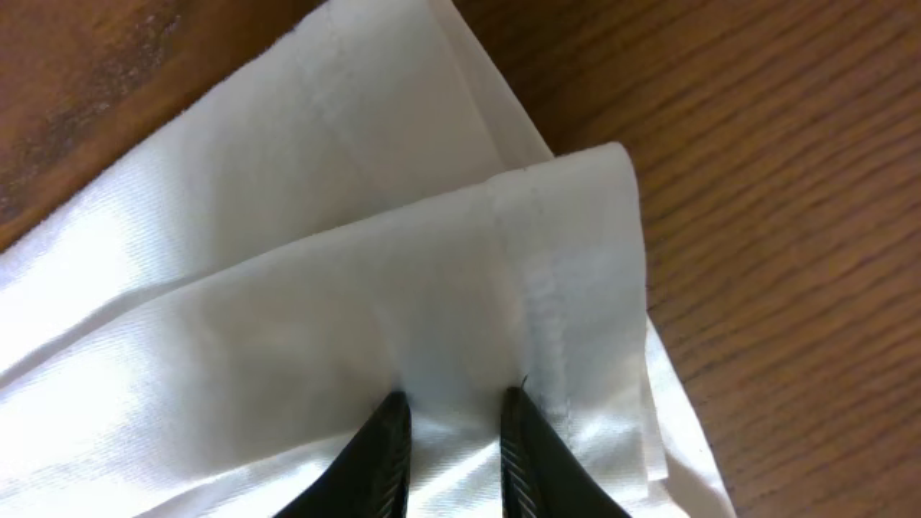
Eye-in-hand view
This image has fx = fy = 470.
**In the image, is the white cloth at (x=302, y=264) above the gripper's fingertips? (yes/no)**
Yes.

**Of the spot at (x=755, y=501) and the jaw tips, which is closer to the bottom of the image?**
The spot at (x=755, y=501) is closer to the bottom edge than the jaw tips.

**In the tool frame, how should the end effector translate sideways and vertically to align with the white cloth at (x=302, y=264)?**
Move 2.9 cm to the left and 3.4 cm up.

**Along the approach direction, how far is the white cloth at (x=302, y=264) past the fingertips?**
0.7 cm from the fingertips.

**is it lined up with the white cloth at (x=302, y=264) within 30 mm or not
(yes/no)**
No.

